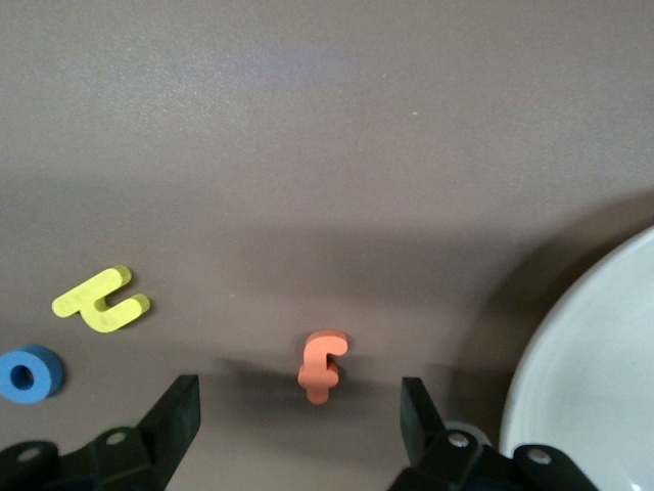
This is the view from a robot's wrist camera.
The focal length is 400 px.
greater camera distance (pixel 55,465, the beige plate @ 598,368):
the beige plate @ 598,368
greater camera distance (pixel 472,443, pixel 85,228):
pixel 85,228
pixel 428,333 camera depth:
17 cm
